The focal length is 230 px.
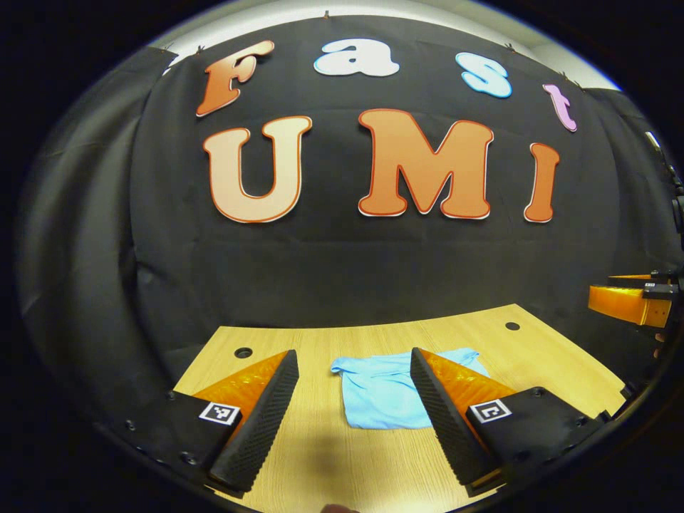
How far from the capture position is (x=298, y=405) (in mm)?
373

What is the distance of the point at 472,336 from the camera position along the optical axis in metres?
0.556

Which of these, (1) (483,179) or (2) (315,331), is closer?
(1) (483,179)

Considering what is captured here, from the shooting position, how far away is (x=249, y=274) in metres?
0.618

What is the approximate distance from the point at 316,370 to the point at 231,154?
0.672 meters

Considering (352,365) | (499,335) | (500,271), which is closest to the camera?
(352,365)

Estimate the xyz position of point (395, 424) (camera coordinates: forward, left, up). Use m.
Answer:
(0.304, -0.096, -0.353)

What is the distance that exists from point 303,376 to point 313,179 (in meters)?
0.543

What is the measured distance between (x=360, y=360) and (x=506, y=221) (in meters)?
0.613

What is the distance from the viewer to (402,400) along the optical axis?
0.365 meters

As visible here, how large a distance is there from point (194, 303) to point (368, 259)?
0.584 m

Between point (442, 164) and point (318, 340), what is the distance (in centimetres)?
64.8

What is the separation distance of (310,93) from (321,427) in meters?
0.872

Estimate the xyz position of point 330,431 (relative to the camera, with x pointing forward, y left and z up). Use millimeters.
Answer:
(303, 26, -367)

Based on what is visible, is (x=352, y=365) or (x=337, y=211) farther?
(x=337, y=211)

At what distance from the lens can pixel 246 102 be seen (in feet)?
1.516

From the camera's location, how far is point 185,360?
53.1 cm

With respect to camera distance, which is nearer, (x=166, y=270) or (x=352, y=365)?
(x=352, y=365)

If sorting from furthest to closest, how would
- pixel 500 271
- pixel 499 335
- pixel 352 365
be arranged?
pixel 500 271
pixel 499 335
pixel 352 365

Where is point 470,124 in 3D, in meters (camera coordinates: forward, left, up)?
(0.461, -0.354, 0.426)

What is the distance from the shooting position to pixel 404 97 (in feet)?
1.487

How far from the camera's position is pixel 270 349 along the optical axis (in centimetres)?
57.0

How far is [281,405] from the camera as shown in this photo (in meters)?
0.099
